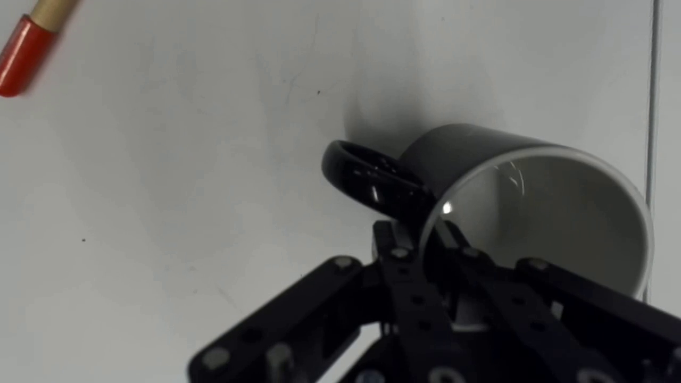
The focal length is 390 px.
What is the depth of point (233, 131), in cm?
23.0
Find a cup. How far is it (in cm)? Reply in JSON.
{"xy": [535, 198], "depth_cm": 21.1}
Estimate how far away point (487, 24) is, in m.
0.210
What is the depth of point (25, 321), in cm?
26.8
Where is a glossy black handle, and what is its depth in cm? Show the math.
Position in the image: (365, 173)
Edge pixels: (324, 155), (432, 206)
Apparent span = √((432 - 324)² + (206 - 155)²) = 119 px
Physical span ≈ 4.9 cm
Distance = focal length × physical span / apparent span = 390 × 4.9 / 119 = 16.1 cm
